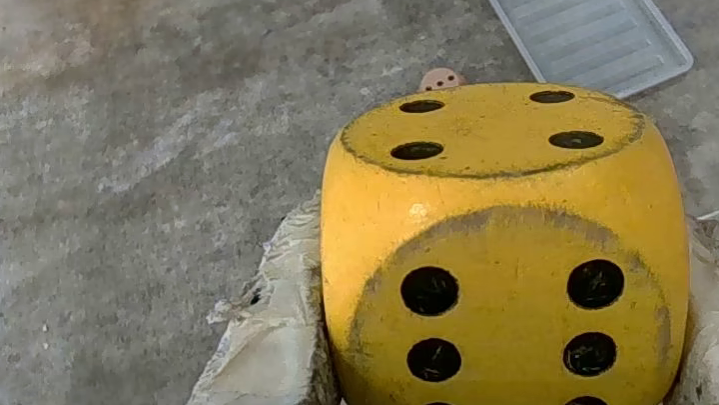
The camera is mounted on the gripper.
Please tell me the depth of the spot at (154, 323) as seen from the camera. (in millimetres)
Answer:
779 millimetres
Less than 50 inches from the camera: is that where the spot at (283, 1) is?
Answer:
Yes
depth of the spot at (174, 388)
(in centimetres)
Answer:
73.8 centimetres
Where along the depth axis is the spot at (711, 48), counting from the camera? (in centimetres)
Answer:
77.9 centimetres
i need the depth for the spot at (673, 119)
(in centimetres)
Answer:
74.6 centimetres
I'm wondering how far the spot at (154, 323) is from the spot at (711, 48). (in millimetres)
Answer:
763 millimetres
